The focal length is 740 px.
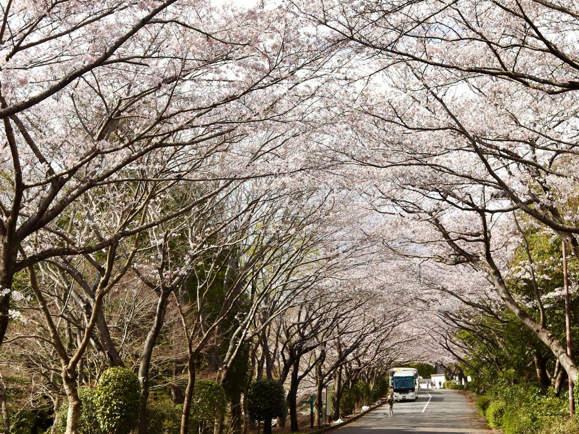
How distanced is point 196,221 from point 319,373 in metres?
19.1

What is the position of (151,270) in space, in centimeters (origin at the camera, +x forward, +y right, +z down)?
(1974, -364, 142)

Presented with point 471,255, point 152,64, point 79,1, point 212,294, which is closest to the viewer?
point 79,1

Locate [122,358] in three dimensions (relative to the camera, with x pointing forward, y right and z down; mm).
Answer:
(21977, -4928, 4165)

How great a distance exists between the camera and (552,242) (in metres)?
19.7

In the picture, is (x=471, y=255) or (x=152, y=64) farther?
(x=471, y=255)

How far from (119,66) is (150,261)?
865 centimetres

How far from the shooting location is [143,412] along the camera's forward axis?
16.5 metres

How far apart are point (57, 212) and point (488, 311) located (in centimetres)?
1889

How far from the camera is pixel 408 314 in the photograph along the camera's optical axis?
154ft

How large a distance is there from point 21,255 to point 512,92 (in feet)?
32.3

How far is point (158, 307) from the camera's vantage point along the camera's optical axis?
56.0 feet

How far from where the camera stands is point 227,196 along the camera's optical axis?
61.6ft

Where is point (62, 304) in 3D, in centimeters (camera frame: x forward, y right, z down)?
(1922, -583, 224)

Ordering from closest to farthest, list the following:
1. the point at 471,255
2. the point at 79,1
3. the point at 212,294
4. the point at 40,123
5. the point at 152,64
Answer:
the point at 79,1 < the point at 152,64 < the point at 40,123 < the point at 471,255 < the point at 212,294

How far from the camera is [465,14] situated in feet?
37.6

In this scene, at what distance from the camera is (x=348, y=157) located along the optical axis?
1674 centimetres

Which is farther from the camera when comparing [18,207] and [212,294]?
[212,294]

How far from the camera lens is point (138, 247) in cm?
1823

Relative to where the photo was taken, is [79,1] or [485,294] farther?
[485,294]

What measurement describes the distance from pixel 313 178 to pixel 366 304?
60.8ft

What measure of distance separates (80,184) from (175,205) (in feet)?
29.3

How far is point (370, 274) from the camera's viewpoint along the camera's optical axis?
1222 inches
